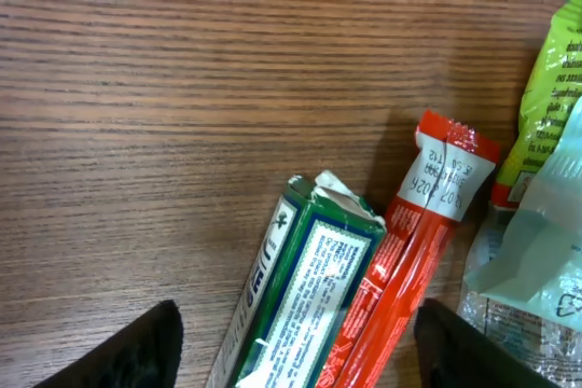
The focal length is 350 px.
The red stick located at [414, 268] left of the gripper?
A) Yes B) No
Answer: B
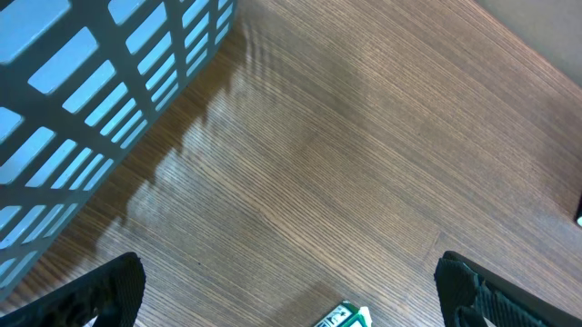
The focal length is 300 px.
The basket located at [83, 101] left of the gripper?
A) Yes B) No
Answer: A
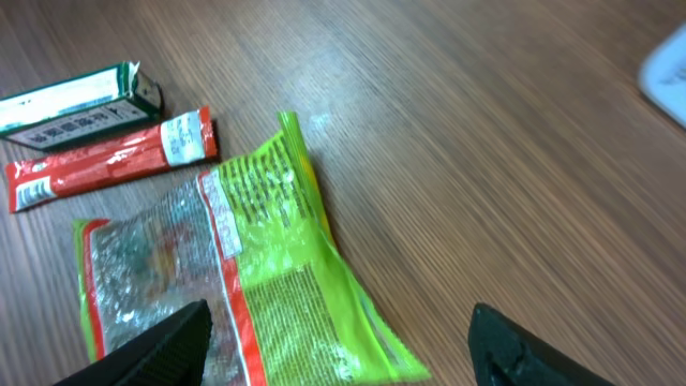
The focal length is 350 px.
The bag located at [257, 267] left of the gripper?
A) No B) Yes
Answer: B
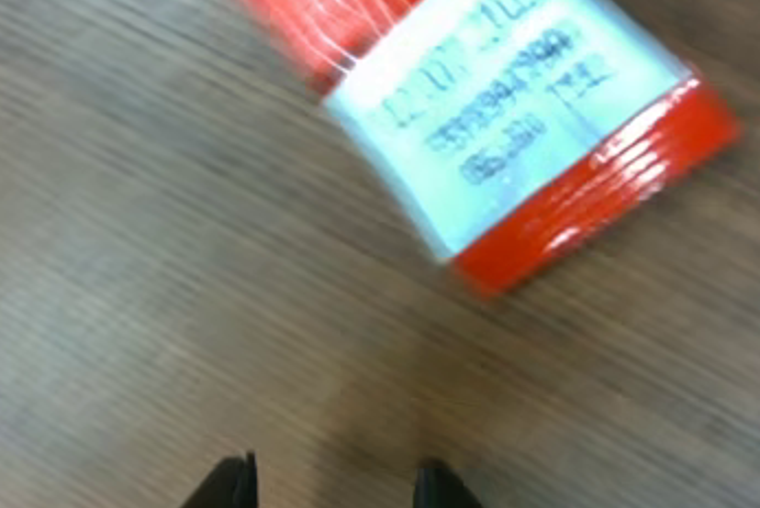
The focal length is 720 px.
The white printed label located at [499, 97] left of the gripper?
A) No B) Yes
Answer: A
